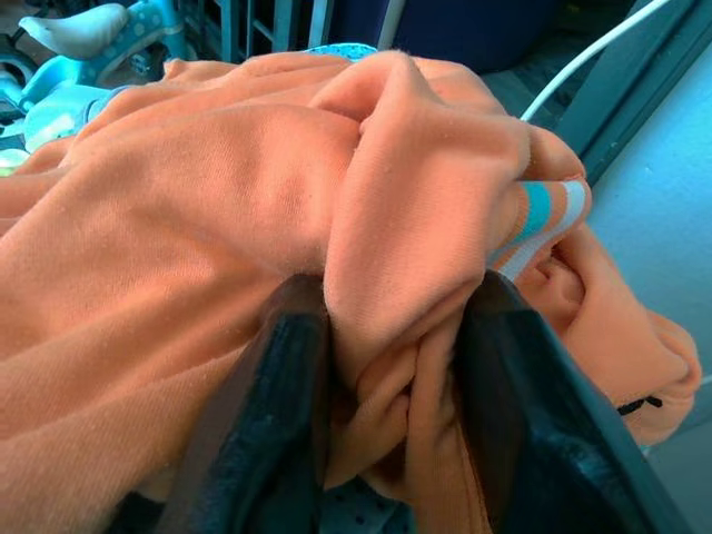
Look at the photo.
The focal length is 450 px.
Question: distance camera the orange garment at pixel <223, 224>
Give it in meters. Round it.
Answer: approx. 0.09m

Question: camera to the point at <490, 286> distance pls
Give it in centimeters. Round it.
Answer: approx. 8cm

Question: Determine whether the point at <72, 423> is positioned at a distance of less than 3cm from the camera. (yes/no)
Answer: no

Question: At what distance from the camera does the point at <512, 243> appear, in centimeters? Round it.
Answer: approx. 9cm

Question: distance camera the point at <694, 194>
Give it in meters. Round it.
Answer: approx. 0.56m

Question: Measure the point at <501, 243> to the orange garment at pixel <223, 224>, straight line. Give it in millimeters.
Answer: approx. 56mm

